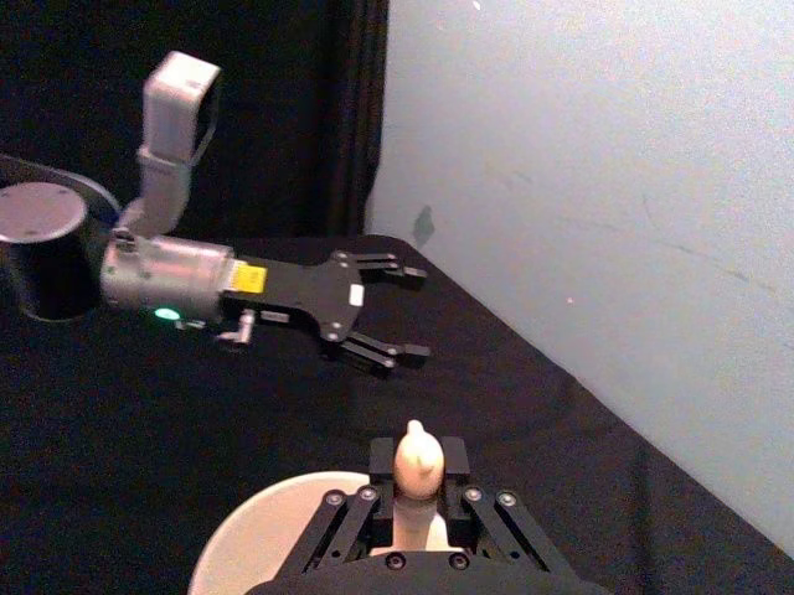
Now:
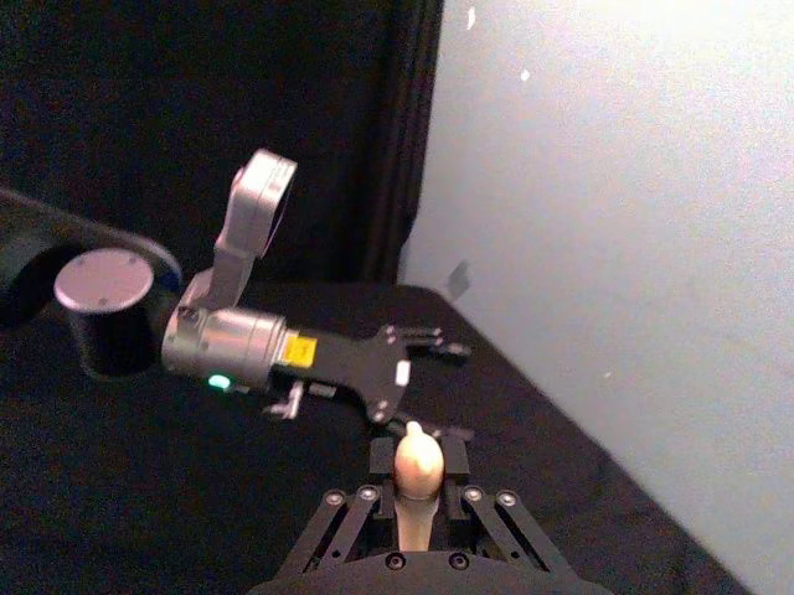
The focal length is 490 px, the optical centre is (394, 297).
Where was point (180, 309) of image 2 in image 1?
[115, 238]
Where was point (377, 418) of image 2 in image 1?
[331, 338]
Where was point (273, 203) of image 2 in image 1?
[193, 101]
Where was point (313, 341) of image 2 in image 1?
[262, 269]
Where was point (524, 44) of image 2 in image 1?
out of view
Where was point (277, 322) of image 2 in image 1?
[222, 252]
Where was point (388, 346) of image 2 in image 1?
[341, 270]
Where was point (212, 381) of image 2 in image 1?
[160, 313]
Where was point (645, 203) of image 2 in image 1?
[598, 123]
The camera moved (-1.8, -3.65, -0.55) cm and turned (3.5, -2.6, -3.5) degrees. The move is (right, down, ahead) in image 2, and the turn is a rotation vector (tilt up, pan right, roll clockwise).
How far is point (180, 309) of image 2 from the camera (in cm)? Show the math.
In image 1: (115, 238)
Lens distortion: small
Without the rotation = (115, 238) rotated by (-3.5, 2.6, 3.5) degrees = (148, 254)
Parallax in y = 254 - 309 = -55 px
Pixels from centre = 254 - 297 = -43 px
Depth = (focal length · move down - pixels from centre · move ahead) / parallax = (490 · (-3.65) - (-43) · (-0.55)) / (-55) = (-1788.5 - 23.65) / (-55) = -1812.15 / (-55) = 32.9 cm
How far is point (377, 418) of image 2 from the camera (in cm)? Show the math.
In image 1: (331, 338)
Lens distortion: small
Without the rotation = (331, 338) rotated by (-3.5, 2.6, 3.5) degrees = (350, 365)
Parallax in y = 365 - 418 = -53 px
Pixels from centre = 365 - 297 = 68 px
Depth = (focal length · move down - pixels from centre · move ahead) / parallax = (490 · (-3.65) - 68 · (-0.55)) / (-53) = (-1788.5 - (-37.4)) / (-53) = -1751.1 / (-53) = 33.0 cm
